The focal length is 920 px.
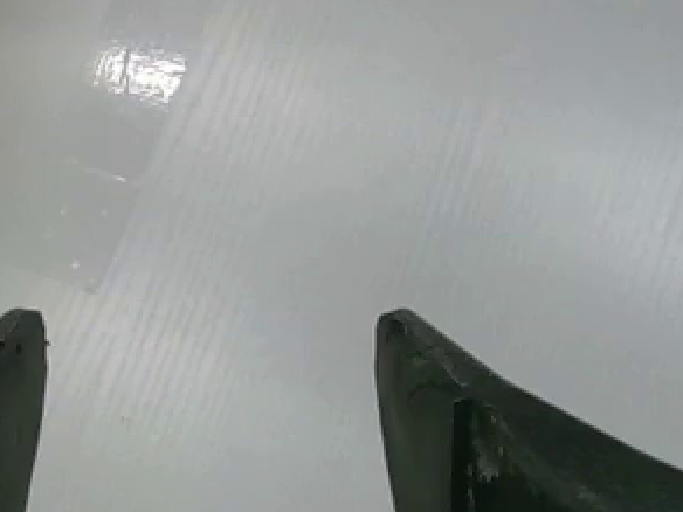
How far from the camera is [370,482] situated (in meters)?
0.323

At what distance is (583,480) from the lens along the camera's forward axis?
0.084 meters

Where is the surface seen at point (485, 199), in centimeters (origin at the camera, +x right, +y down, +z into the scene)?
(5.1, -2.1, 34.2)

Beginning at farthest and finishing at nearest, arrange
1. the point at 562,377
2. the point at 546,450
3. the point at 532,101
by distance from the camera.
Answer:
the point at 532,101, the point at 562,377, the point at 546,450

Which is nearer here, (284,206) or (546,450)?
(546,450)

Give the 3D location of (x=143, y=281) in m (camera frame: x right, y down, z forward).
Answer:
(-0.078, 0.010, 0.357)

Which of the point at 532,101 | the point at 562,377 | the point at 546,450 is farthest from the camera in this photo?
the point at 532,101

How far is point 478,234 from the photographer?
0.339 meters

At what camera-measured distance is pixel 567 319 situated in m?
0.327

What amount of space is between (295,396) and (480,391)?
9.04 inches

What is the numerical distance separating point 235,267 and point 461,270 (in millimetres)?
85

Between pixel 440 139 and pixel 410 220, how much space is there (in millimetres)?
34

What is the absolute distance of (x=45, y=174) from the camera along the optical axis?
14.86 inches

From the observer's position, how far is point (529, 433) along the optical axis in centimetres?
9.7

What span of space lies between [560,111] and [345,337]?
0.374 ft

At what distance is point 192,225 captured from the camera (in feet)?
1.179

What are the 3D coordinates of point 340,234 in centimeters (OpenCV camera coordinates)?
(-0.1, -0.8, 34.7)

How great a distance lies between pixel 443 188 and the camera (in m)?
0.346

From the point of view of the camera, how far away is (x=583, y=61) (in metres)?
0.350

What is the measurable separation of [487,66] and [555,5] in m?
0.034

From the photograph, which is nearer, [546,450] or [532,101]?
[546,450]

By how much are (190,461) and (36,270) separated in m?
0.104
